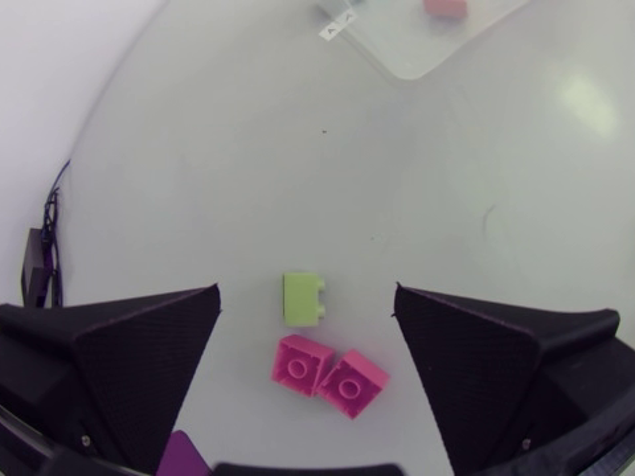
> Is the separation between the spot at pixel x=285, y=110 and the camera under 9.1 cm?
No
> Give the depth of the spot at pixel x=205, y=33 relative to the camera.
Roughly 27.9 cm
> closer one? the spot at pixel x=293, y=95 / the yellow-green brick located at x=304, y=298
The yellow-green brick located at x=304, y=298
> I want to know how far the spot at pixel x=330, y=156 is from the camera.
Roughly 19.9 cm
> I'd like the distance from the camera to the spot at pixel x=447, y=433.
Roughly 6.6 cm
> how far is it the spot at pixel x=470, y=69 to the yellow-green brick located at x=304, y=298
Roughly 18.1 cm
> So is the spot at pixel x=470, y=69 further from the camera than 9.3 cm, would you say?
Yes
